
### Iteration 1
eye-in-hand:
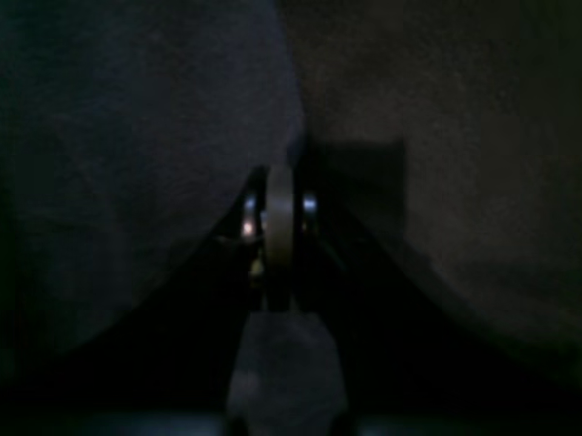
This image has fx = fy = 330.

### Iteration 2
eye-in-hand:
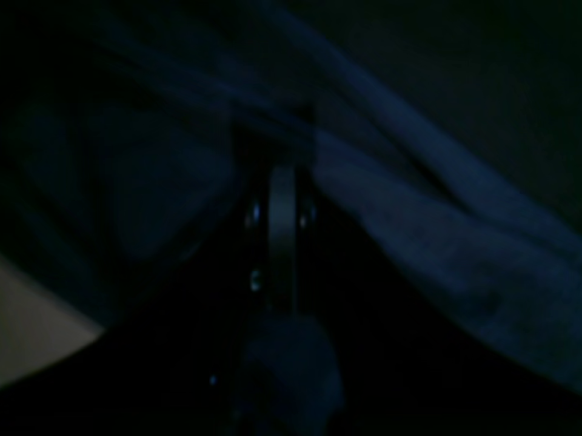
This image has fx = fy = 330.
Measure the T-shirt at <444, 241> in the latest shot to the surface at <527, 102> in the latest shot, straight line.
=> 62mm or so.
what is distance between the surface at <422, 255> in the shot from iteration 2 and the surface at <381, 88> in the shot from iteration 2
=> Estimated: 75mm.

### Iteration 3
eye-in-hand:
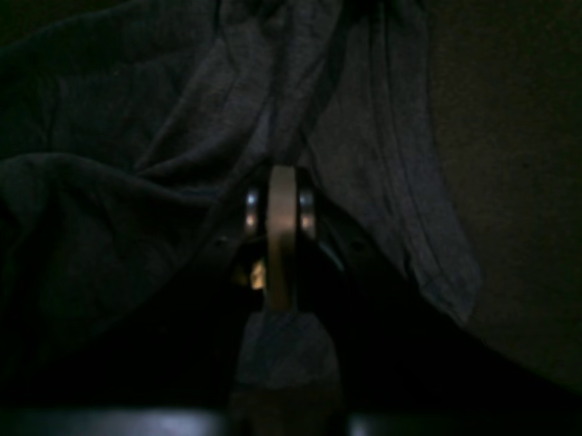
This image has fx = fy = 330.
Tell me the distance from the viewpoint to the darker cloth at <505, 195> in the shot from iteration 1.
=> 115mm, roughly.
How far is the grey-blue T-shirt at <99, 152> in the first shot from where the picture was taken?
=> Around 127mm.
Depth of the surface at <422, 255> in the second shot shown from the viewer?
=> Roughly 149mm.
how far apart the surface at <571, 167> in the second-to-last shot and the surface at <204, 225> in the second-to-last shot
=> About 159mm, straight-line.
